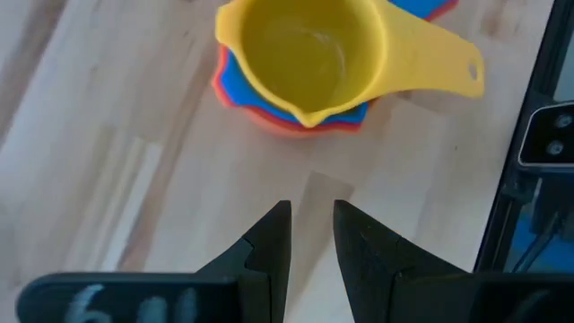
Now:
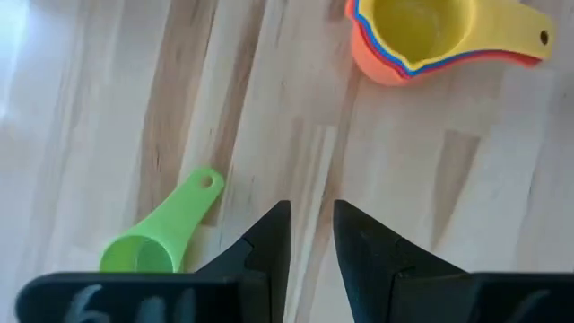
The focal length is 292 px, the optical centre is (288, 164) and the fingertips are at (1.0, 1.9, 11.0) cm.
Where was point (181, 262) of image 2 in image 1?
out of view
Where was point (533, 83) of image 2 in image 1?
[420, 130]
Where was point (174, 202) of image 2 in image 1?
out of view
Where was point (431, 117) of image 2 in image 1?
[294, 154]
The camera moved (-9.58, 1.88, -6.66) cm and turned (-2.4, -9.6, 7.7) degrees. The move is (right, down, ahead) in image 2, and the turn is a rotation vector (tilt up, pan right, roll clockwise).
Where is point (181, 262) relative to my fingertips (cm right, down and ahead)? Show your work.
Same point in image 1: out of view, so can't triangulate
Depth ≈ 26.6 cm
Right of the camera ≈ -9.9 cm
Down from the camera ≈ 9.1 cm
Offset = (right, down, depth) - fingertips = (-9.9, 9.1, 26.6) - (1.0, 1.9, 11.0) = (-10.9, 7.2, 15.6) cm
Between the fingers? no
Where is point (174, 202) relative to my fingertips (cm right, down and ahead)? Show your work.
Same point in image 1: out of view, so can't triangulate
Depth ≈ 23.9 cm
Right of the camera = (x - centre x) × depth / focal length = (174 - 288) × 23.9 / 292 = -9.3 cm
Down from the camera = (y - centre y) × depth / focal length = (202 - 164) × 23.9 / 292 = 3.1 cm
Offset = (right, down, depth) - fingertips = (-9.3, 3.1, 23.9) - (1.0, 1.9, 11.0) = (-10.3, 1.2, 12.9) cm
Between the fingers? no
